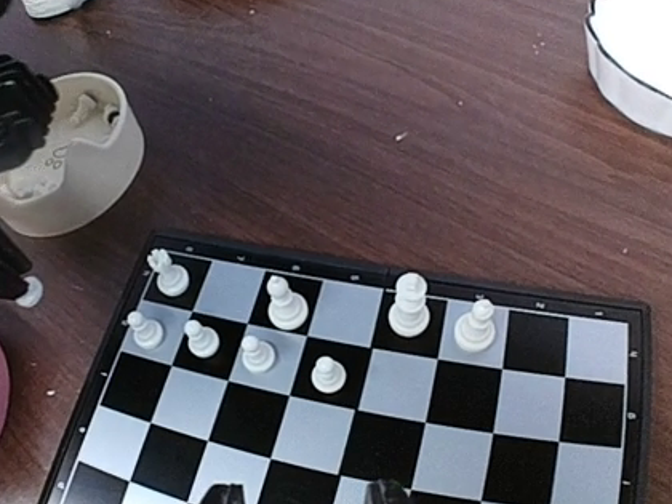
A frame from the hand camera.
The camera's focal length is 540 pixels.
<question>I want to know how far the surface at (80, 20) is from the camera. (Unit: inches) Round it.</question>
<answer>19 inches</answer>
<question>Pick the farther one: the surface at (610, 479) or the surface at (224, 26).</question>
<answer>the surface at (224, 26)</answer>
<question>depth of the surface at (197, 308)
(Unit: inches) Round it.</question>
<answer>11 inches</answer>
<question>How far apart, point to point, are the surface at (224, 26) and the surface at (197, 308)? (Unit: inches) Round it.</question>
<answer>11 inches</answer>
